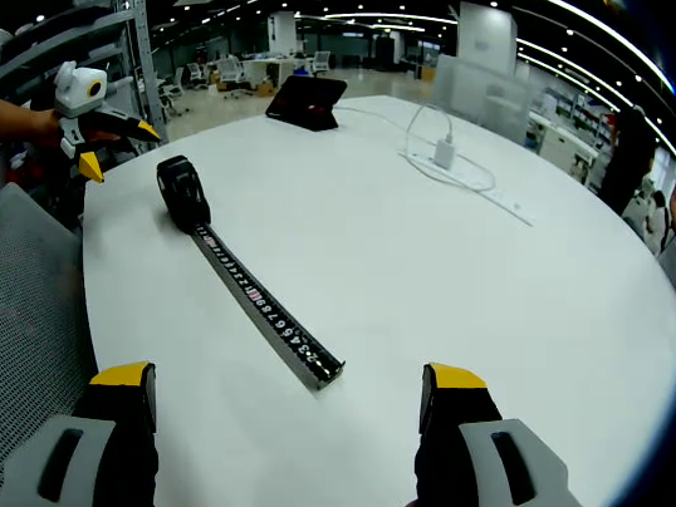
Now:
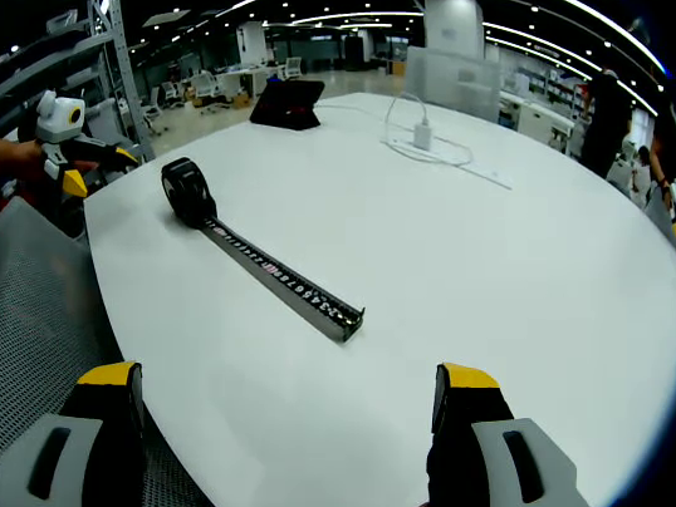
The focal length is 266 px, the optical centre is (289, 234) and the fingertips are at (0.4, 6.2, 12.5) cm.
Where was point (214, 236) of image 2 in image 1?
[203, 245]
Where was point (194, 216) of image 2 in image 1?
[185, 221]
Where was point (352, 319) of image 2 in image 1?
[330, 369]
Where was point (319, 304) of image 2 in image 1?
[299, 345]
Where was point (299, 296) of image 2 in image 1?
[278, 334]
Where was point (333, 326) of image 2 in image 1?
[309, 374]
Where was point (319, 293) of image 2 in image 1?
[301, 332]
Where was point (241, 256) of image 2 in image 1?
[226, 274]
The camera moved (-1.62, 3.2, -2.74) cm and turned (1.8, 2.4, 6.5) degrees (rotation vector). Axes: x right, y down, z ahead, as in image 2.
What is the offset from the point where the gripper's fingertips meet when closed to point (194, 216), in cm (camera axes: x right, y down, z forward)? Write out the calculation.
Match in image 1: (185, 221)
Lens distortion: small
Without the rotation = (185, 221) rotated by (-1.8, -2.4, -6.5) degrees = (172, 242)
Parallax in y = 242 − 216 = 26 px
Pixels from centre = 242 − 234 = 8 px
Depth = (focal length × move down − pixels from centre × move ahead) ÷ parallax = (266 × 3.2 − 8 × (-2.74)) ÷ 26 = (851.2 − (-21.92)) ÷ 26 = 873.12 ÷ 26 = 33.6 cm
Right of the camera ≈ -12.6 cm
Down from the camera ≈ -2.4 cm
Offset = (right, down, depth) − fingertips = (-12.6, -2.4, 33.6) − (0.4, 6.2, 12.5) = (-13.0, -8.6, 21.1) cm
Between the fingers? no
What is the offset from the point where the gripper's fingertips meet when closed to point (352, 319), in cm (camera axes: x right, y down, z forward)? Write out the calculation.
Match in image 1: (330, 369)
Lens distortion: too large to triangulate
Depth by eye ≈ 19.7 cm
Right of the camera ≈ 4.9 cm
Down from the camera ≈ 6.6 cm
Offset = (right, down, depth) − fingertips = (4.9, 6.6, 19.7) − (0.4, 6.2, 12.5) = (4.5, 0.4, 7.2) cm
Between the fingers? no
